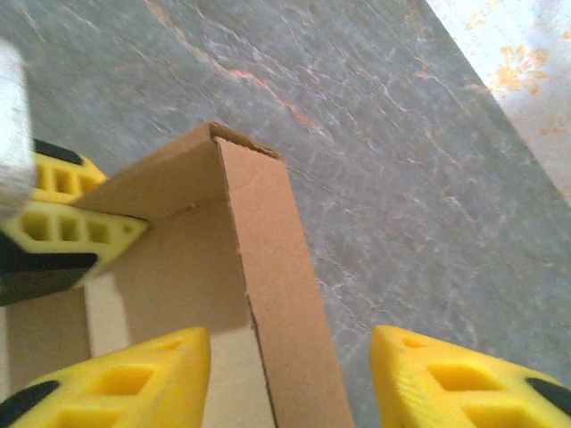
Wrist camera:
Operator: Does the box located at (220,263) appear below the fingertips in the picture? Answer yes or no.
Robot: no
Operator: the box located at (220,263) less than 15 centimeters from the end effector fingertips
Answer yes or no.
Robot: yes
